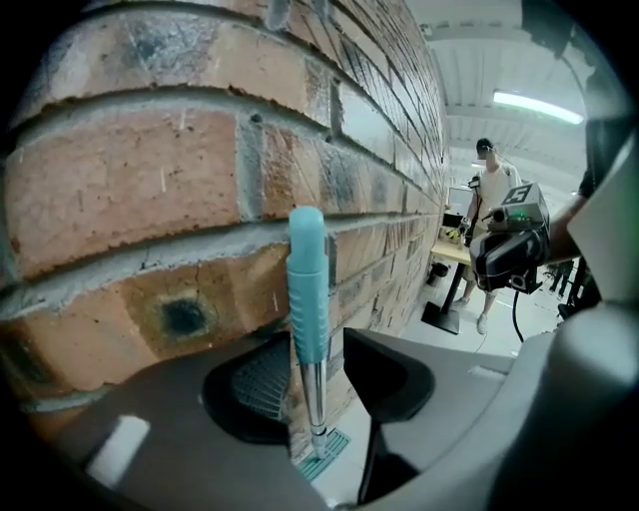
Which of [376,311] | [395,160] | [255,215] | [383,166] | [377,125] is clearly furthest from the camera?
[376,311]

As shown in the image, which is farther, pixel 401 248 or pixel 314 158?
pixel 401 248

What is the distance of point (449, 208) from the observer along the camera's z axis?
8.135 ft

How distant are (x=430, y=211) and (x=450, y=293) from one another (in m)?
1.135

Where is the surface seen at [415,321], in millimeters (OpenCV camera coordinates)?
(920, 646, 1229)

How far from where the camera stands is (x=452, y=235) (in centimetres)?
186.3

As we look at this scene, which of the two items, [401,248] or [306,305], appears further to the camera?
[401,248]

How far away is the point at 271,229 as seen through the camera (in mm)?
76

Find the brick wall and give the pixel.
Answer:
[151, 181]

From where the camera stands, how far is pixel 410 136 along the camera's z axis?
203 millimetres

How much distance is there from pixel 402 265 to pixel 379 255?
185 mm

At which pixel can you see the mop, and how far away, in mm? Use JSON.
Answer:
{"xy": [308, 284], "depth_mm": 82}

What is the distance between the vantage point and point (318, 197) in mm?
93

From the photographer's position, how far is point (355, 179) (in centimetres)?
11.7

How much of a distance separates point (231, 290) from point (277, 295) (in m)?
0.028

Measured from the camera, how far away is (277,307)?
0.298ft

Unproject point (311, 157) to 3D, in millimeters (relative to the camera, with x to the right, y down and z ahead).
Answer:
(-5, -58, 81)

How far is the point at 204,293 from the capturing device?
5.8 cm

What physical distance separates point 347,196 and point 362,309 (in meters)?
0.163
